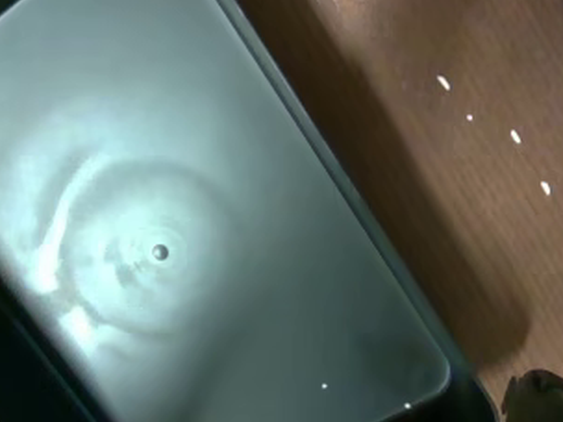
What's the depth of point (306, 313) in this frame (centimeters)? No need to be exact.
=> 28
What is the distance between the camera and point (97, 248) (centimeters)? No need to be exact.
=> 27
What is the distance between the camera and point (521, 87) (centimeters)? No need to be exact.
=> 25
